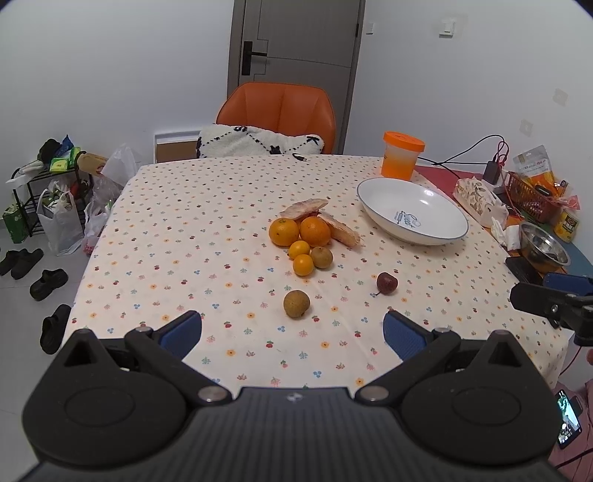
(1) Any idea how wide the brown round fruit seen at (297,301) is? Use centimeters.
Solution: 2.7
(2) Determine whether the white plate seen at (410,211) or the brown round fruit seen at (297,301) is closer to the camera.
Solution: brown round fruit
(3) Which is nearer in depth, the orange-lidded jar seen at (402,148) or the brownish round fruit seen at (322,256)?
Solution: brownish round fruit
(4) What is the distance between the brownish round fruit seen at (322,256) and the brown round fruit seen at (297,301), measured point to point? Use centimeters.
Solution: 8.0
